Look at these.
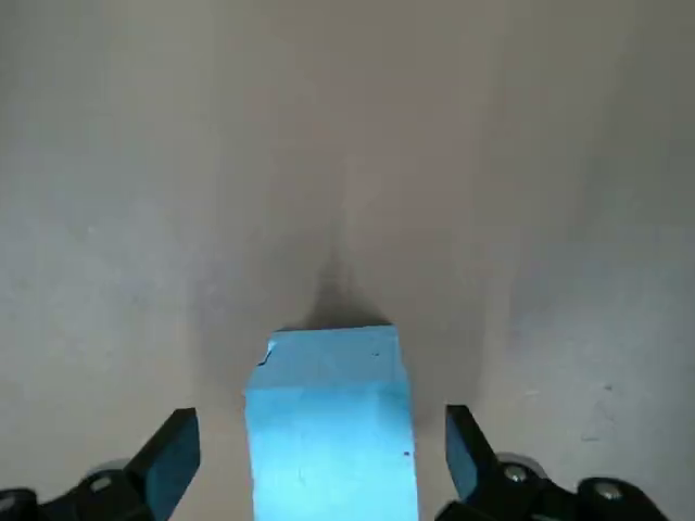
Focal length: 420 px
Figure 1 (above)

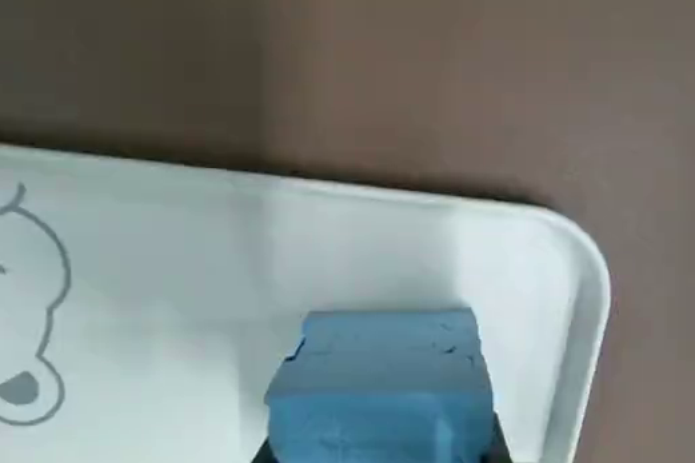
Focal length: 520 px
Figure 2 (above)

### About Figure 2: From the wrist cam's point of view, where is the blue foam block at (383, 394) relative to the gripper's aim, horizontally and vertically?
To aim the arm at the blue foam block at (383, 394), jog it 0.001 metres left and 0.023 metres up.

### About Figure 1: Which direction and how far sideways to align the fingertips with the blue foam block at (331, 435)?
I need to move sideways to line up with the blue foam block at (331, 435), and the move is 0.003 metres right.

